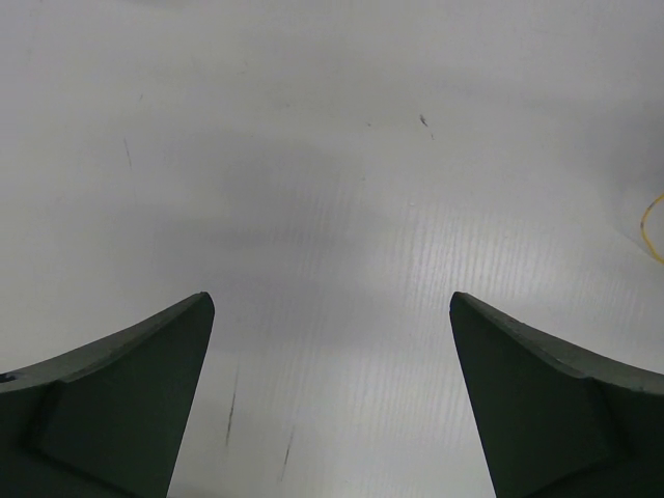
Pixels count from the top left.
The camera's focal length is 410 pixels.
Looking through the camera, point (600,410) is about 6.4 cm away.
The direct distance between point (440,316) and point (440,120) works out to 12.2 cm.
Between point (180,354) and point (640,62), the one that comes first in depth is point (180,354).
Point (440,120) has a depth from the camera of 24.2 cm.
